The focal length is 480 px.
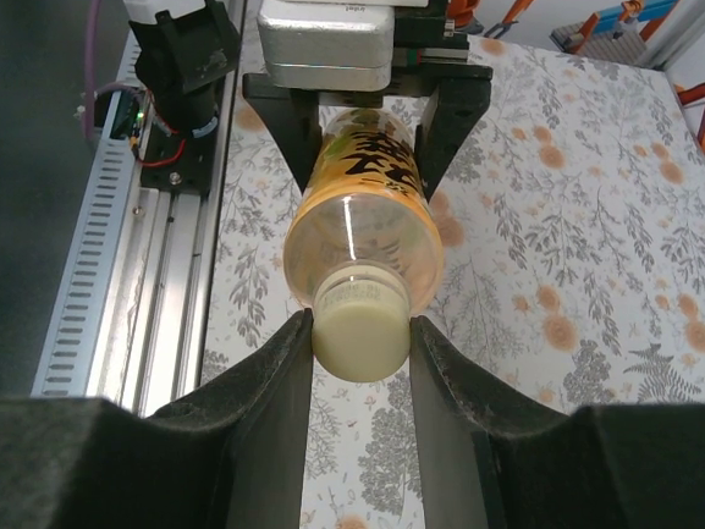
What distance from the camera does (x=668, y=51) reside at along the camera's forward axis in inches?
32.98

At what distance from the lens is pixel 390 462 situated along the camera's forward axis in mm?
436

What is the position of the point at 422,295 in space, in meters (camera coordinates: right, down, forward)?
(0.027, 0.012, 0.185)

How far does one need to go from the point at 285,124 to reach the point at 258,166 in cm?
33.6

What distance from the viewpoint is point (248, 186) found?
0.54 meters

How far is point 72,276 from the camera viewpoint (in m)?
0.45

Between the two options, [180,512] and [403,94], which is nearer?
[180,512]

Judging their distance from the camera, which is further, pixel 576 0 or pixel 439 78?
pixel 576 0

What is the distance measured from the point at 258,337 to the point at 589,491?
442 millimetres

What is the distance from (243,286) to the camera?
0.48 m

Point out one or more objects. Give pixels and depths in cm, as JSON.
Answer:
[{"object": "pale yellow cap", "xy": [359, 326], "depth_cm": 13.7}]

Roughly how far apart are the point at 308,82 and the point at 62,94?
50.8 cm

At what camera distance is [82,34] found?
58.6 cm

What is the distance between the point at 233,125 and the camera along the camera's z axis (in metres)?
0.57

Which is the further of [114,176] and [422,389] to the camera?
[114,176]

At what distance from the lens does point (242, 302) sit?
0.48m

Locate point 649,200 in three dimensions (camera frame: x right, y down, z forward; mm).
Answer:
(420, -90, 661)

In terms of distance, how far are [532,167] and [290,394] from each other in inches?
24.36
